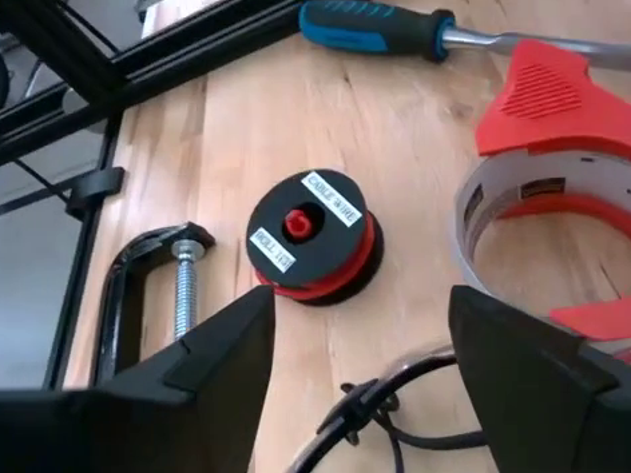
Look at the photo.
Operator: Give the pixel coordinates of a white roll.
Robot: 592,223
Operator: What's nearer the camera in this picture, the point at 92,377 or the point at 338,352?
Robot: the point at 338,352
